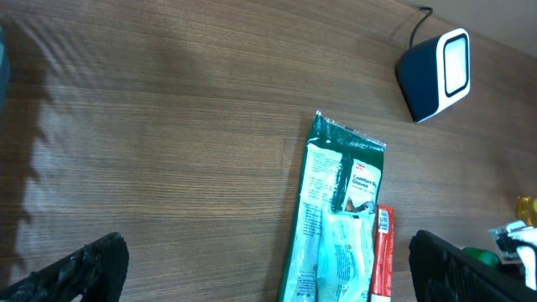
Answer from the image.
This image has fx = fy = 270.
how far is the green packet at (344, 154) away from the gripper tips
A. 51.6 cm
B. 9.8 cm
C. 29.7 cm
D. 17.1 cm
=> C
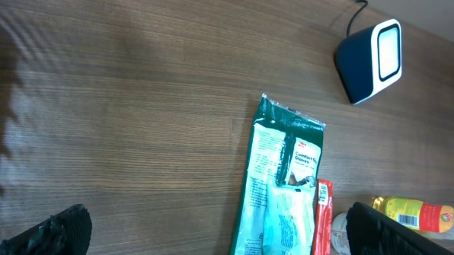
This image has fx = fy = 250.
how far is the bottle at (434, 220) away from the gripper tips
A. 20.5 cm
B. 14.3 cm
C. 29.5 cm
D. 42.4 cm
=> D
